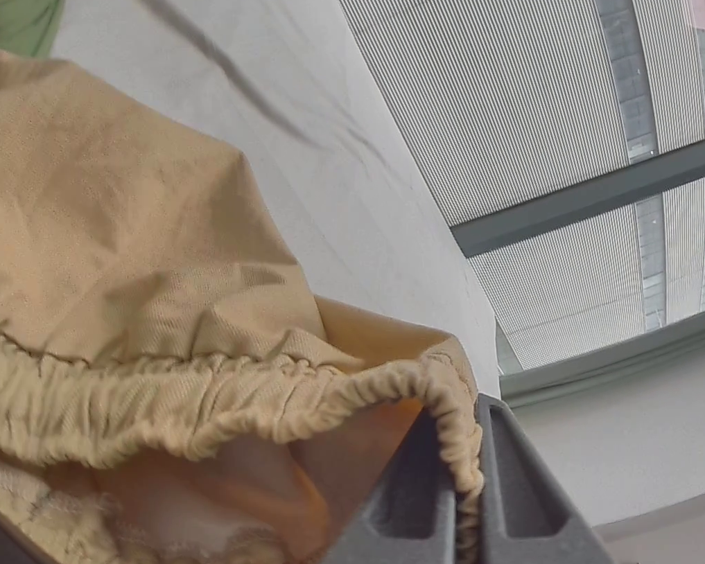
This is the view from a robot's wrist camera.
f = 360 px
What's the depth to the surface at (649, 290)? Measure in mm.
1404 mm
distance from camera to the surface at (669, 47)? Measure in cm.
74.8 cm
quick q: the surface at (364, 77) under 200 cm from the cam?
yep
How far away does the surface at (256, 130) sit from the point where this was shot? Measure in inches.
18.6 in
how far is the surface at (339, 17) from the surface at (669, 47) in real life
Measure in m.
1.154 m
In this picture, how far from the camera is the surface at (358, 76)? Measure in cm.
86.9 cm
